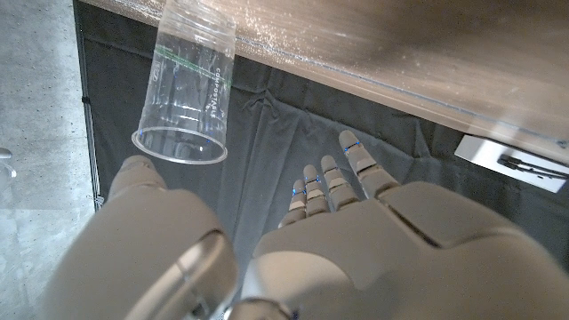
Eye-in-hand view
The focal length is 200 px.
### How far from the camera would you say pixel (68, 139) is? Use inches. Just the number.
34.4

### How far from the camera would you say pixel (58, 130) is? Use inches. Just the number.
32.7

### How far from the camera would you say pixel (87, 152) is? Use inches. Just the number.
38.1

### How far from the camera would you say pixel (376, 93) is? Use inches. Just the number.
13.0

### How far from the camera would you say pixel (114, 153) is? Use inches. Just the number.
33.7

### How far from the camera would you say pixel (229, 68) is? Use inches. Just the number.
7.6

